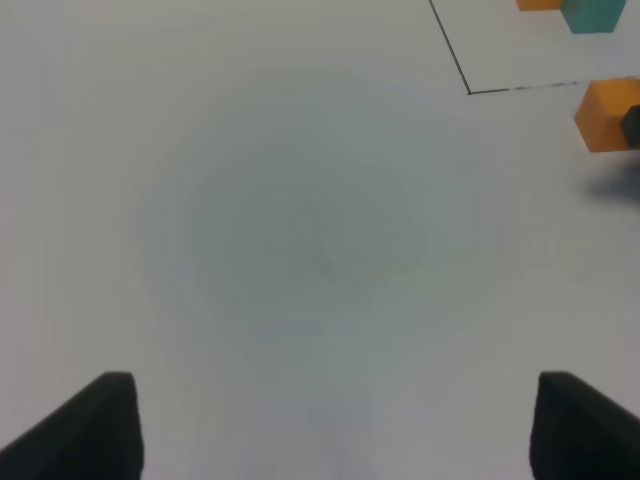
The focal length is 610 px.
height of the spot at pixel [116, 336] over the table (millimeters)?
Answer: 0
